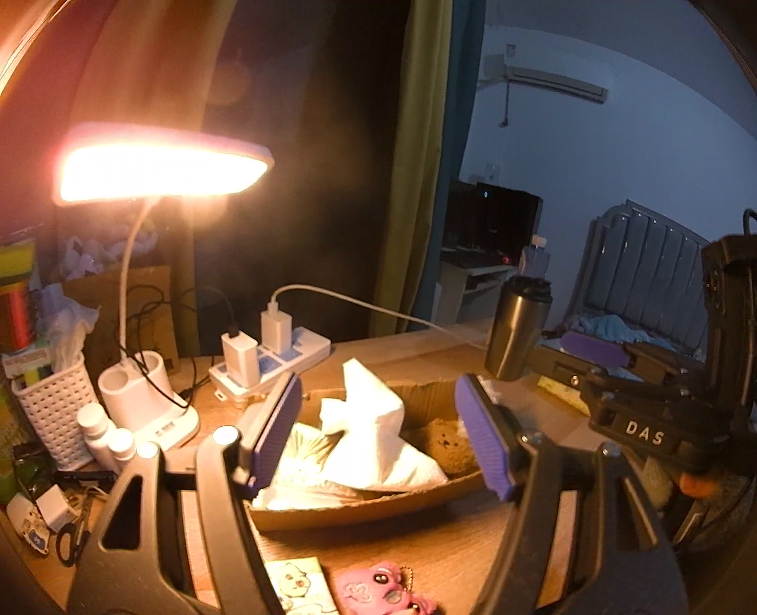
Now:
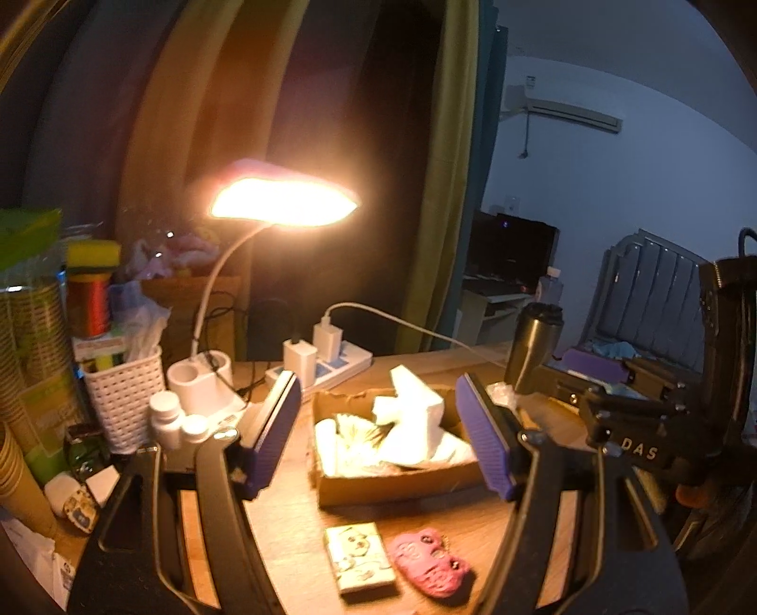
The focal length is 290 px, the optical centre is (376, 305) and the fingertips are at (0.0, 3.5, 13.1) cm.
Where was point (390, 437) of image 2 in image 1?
[338, 450]
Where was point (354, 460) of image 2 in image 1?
[295, 479]
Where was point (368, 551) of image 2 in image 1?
[308, 591]
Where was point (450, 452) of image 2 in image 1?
[410, 471]
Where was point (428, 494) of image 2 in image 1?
[388, 516]
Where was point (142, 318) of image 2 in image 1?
[62, 325]
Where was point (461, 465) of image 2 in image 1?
[425, 487]
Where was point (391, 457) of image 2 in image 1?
[337, 476]
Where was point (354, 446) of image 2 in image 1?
[296, 461]
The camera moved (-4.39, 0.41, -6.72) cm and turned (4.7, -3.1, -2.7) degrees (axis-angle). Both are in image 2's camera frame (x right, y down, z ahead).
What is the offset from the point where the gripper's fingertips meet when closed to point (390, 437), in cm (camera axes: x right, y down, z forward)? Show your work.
In image 1: (338, 450)
Lens distortion: too large to triangulate
Depth by eye ≈ 28.8 cm
Right of the camera ≈ 1.6 cm
Down from the camera ≈ 14.2 cm
From the fingertips = (right, down, depth) - fingertips = (1.6, 14.2, 28.8) - (0.0, 3.5, 13.1) = (1.6, 10.7, 15.7) cm
Is that point where the fingertips would close? no
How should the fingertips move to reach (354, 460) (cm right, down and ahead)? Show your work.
In image 1: (295, 479)
Lens distortion: too large to triangulate
Depth by eye ≈ 26.8 cm
Right of the camera ≈ -2.2 cm
Down from the camera ≈ 16.0 cm
From the fingertips = (right, down, depth) - fingertips = (-2.2, 16.0, 26.8) - (0.0, 3.5, 13.1) = (-2.2, 12.5, 13.7) cm
Is that point where the fingertips would close? no
